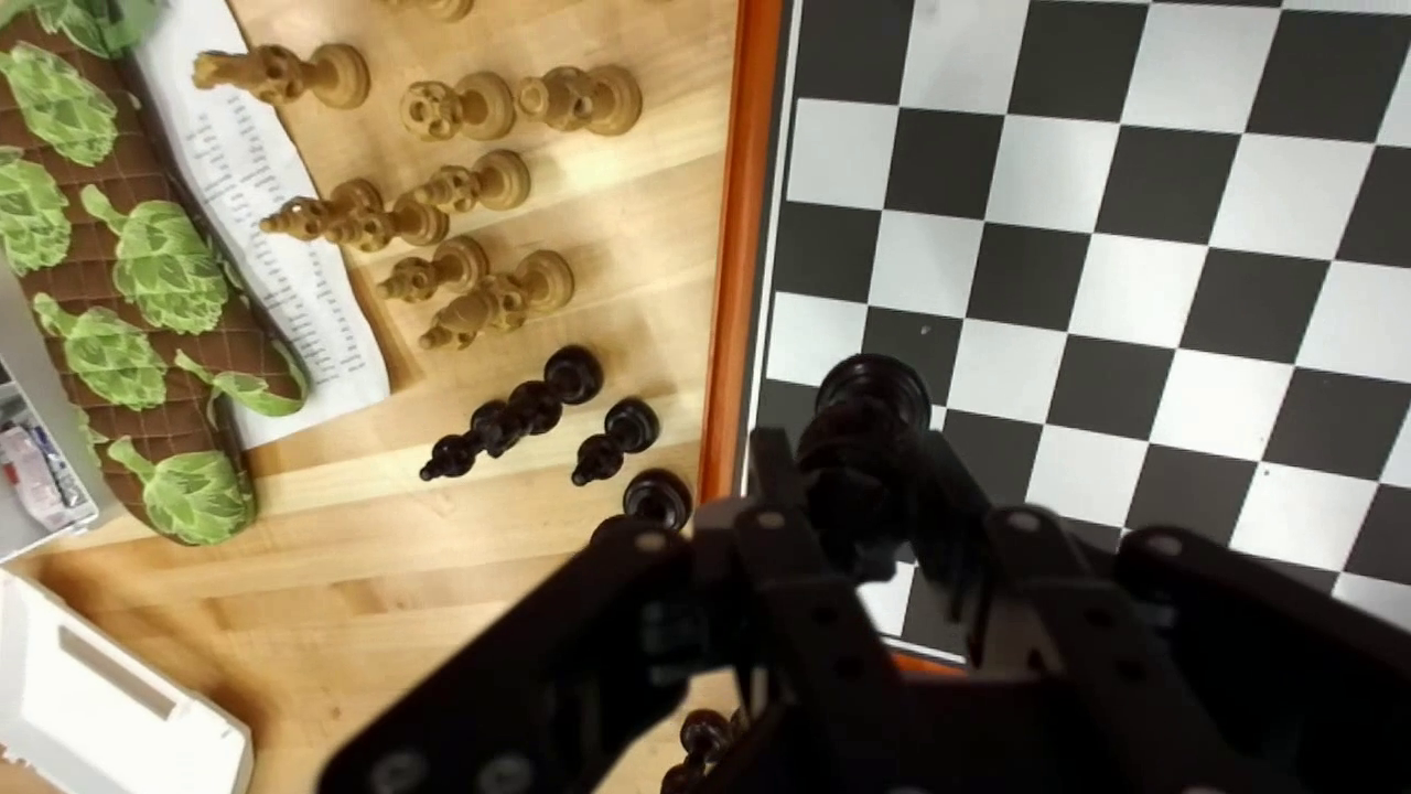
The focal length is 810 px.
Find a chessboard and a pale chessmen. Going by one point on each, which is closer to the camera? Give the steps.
Chessboard: pixel (1089, 183), depth ≈ 30.5 cm
Pale chessmen: pixel (267, 73), depth ≈ 35.1 cm
Compare the depths: 30.5 < 35.1
Closer to the camera: chessboard
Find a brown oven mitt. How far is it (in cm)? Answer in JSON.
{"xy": [159, 338], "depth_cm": 46.1}
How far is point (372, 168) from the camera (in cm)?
41.3
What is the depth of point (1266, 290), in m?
0.300
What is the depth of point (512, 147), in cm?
38.6
